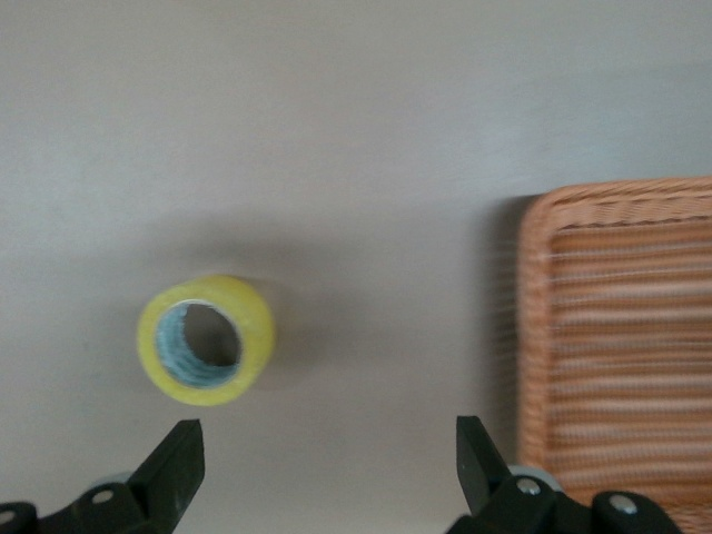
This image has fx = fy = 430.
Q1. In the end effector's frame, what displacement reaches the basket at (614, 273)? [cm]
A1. 23.7 centimeters right, then 3.1 centimeters up, then 21.3 centimeters forward

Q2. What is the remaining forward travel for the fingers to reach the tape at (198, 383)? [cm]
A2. approximately 19.4 centimeters

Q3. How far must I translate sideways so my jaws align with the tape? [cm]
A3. 12.3 centimeters left

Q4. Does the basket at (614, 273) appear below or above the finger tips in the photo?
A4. above

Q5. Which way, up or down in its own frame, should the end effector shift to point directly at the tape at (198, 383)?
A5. down

